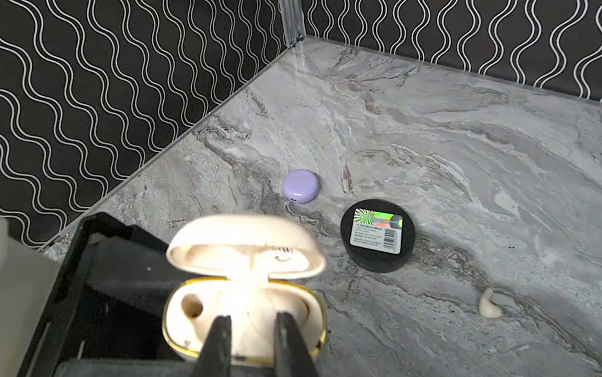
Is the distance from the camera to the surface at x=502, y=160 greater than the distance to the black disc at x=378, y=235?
yes

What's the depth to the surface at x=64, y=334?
13.5 cm

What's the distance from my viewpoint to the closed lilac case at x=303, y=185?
50.0 cm

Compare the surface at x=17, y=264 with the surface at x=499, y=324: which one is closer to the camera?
the surface at x=17, y=264

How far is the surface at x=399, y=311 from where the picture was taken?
40.5 cm

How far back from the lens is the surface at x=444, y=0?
61.5 cm

